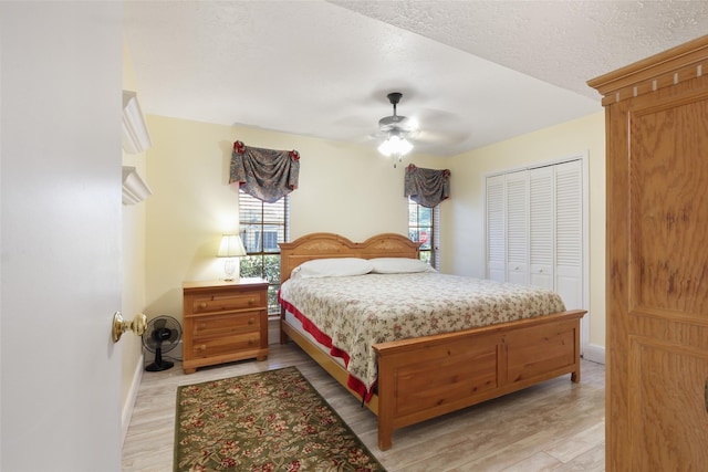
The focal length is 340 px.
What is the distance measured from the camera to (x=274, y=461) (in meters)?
1.80

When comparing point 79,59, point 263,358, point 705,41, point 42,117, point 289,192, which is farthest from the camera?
point 289,192

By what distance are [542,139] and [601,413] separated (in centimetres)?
289

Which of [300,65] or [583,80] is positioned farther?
[300,65]

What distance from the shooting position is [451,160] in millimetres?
5207

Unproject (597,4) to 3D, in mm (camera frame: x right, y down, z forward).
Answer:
(1035, -981, 1424)

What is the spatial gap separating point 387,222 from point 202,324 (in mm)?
2700

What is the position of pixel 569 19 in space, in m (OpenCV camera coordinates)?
(0.97, -0.98, 1.52)

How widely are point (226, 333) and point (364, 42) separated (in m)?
2.71

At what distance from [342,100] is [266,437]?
2.68 metres

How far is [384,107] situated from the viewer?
3207mm

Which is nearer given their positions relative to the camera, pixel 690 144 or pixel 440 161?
pixel 690 144

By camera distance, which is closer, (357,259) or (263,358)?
(263,358)

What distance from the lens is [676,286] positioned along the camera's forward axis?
0.93 m

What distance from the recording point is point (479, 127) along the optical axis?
384cm

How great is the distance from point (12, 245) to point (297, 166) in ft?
12.4

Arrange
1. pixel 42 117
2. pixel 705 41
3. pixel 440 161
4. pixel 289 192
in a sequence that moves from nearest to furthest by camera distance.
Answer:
1. pixel 42 117
2. pixel 705 41
3. pixel 289 192
4. pixel 440 161

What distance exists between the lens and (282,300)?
150 inches

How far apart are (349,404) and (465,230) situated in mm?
3319

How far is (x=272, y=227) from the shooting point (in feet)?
13.3

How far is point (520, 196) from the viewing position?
418 cm

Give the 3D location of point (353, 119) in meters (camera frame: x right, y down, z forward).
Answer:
(-0.01, -1.23, 3.55)

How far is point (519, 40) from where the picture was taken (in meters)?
1.68
